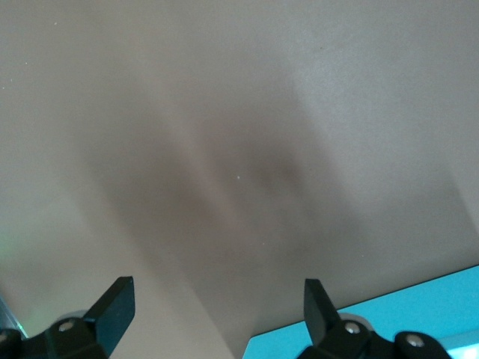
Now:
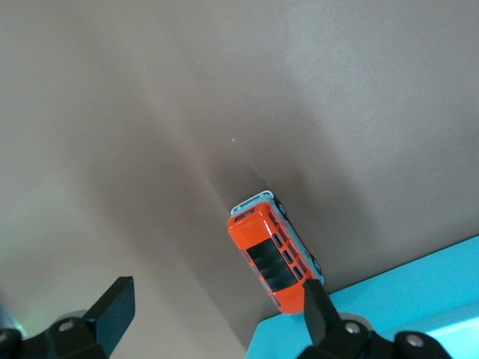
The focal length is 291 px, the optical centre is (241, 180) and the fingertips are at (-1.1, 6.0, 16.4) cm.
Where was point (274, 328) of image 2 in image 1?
[265, 344]
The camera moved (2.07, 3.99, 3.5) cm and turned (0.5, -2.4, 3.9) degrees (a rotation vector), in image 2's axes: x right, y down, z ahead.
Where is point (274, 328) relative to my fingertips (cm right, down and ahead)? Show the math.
Match in image 1: (265, 344)
Lens distortion: small
Without the rotation = (265, 344) rotated by (-0.5, 2.4, -3.9) degrees = (289, 346)
Shift in y = 346 − 328 = 18 px
Pixels from centre = 346 − 180 = 166 px
Depth = (focal length × move down − pixels from centre × move ahead) / shift = (291 × 3.99 − 166 × 3.5) / 18 = (1161.09 − 581) / 18 = 580.09 / 18 = 32.2 cm
Right of the camera ≈ 3.7 cm
Down from the camera ≈ 16.6 cm
From the fingertips = (right, down, depth) − fingertips = (3.7, 16.6, 32.2) − (-1.1, 6.0, 16.4) = (4.8, 10.6, 15.8) cm
Would the fingertips close on that exact spot? no
